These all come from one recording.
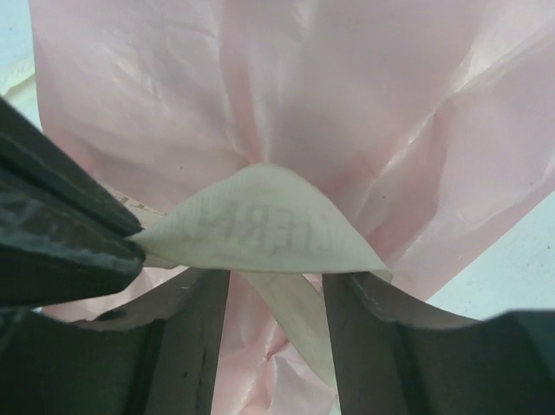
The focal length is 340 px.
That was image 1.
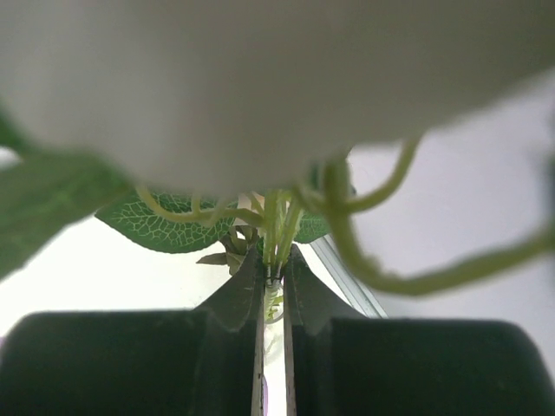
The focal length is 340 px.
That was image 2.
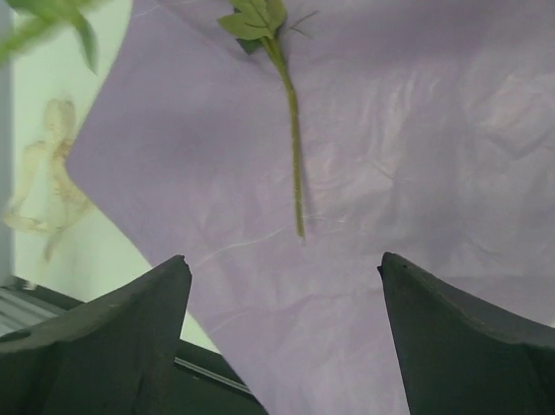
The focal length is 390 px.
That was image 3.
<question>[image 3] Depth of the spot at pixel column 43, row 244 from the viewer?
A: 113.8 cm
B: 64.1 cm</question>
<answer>B</answer>
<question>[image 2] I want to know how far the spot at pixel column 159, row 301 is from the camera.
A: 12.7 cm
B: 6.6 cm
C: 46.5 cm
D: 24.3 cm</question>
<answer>C</answer>
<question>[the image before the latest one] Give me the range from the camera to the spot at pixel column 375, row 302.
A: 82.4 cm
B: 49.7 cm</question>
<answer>B</answer>
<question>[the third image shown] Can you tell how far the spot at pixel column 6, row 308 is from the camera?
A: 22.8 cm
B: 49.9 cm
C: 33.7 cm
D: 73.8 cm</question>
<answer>D</answer>
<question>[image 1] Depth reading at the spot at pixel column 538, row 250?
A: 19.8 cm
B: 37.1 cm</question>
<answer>A</answer>
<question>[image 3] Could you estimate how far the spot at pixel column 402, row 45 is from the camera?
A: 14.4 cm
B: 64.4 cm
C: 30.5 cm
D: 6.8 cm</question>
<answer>C</answer>
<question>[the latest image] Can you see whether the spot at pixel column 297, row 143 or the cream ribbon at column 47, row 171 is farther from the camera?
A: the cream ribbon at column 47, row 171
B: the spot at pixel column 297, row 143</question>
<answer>A</answer>
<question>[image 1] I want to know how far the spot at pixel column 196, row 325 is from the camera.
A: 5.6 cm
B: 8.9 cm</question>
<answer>B</answer>
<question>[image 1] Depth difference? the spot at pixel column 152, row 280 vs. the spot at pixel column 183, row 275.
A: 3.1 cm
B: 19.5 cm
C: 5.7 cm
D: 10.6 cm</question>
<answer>D</answer>
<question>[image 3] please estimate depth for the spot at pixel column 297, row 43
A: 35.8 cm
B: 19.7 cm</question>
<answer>A</answer>
